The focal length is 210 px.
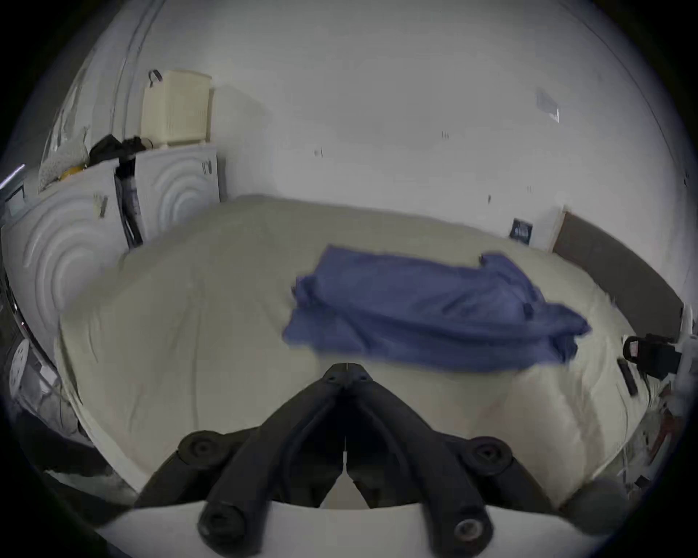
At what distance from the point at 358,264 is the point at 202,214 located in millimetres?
765

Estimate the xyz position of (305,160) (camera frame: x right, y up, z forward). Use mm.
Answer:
(-238, 652, 992)

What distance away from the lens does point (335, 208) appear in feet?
2.967

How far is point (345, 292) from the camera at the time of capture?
35.8 centimetres

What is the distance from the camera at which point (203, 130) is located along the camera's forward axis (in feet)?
2.709

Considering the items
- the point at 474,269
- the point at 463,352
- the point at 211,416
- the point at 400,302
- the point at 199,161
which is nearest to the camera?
the point at 211,416

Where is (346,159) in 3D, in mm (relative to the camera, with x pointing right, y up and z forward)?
(-17, 633, 968)

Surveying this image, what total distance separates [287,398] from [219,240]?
1.656ft

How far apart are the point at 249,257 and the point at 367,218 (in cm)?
51.6

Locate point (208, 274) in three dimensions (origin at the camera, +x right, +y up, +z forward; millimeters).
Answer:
(-296, 12, 370)

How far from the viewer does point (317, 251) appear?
49.4cm

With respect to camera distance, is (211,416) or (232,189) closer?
(211,416)

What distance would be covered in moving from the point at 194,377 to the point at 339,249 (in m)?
0.408

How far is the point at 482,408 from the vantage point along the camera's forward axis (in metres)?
0.185

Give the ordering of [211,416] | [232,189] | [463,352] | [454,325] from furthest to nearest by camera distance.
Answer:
[232,189], [454,325], [463,352], [211,416]

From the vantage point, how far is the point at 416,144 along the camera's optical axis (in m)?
0.872

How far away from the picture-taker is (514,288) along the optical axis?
419 millimetres

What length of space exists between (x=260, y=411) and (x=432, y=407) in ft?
0.618

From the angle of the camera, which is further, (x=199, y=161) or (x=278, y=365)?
(x=199, y=161)

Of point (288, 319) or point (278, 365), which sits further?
point (288, 319)

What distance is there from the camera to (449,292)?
1.245 feet

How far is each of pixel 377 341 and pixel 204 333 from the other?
0.828ft

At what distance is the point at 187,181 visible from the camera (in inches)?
28.63
